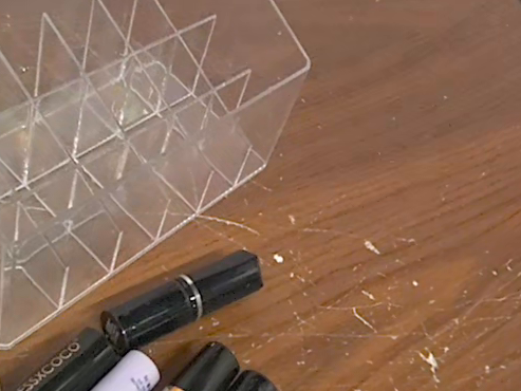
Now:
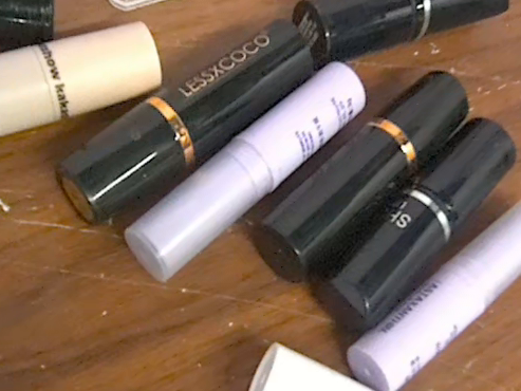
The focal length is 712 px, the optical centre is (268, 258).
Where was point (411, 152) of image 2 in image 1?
out of view
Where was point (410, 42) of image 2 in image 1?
[194, 322]
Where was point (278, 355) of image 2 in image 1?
out of view
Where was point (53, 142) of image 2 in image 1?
out of view
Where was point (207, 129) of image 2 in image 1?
out of view
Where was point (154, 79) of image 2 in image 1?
out of view
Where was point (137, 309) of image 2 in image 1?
out of view
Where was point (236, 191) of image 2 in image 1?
out of view
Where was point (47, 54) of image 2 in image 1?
out of view
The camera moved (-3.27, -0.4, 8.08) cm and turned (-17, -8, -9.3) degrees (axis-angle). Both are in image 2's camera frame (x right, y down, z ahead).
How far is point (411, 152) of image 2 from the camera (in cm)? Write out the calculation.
Match in image 1: out of view, so can't triangulate
Depth ~ 21.2 cm
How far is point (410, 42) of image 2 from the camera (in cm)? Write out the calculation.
Match in image 1: (194, 322)
Lens distortion: small, but non-square pixels can throw off triangulation
Depth ~ 24.5 cm
